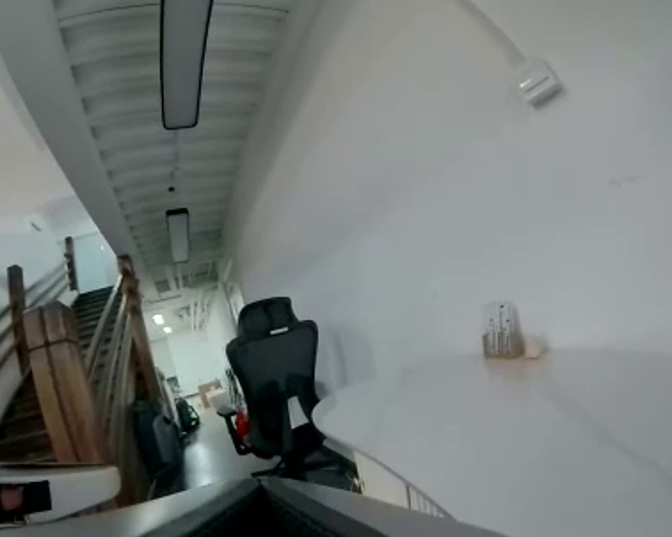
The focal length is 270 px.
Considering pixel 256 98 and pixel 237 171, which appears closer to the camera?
pixel 256 98

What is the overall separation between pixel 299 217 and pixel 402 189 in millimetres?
849

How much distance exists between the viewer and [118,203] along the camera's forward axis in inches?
82.91

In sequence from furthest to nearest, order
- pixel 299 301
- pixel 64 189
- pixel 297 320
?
1. pixel 64 189
2. pixel 299 301
3. pixel 297 320

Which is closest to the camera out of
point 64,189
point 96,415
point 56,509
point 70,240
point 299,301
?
point 56,509

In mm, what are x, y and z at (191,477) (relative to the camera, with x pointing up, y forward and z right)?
(-1800, 1634, -1218)

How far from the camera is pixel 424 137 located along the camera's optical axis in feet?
2.859

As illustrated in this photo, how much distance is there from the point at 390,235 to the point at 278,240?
1.180 m

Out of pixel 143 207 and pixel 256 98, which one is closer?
pixel 256 98

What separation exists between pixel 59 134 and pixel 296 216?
166.2 cm

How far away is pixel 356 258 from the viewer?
1.262 metres

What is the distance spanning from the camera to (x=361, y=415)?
54.7cm

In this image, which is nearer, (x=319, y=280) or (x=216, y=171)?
(x=319, y=280)

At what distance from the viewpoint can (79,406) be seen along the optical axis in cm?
57.3

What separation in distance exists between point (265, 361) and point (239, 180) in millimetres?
2149

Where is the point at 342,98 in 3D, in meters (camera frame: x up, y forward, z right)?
(0.748, 1.172, 0.053)

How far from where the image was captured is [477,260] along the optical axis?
0.768m

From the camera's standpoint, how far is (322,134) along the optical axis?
135.2 cm

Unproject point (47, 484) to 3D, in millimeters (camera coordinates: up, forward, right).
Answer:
(-112, 60, -158)

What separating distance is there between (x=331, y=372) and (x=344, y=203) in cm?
97.9

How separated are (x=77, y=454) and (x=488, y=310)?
4.694 feet

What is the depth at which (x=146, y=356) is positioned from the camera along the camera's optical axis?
2.455m

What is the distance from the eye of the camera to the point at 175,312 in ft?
13.128
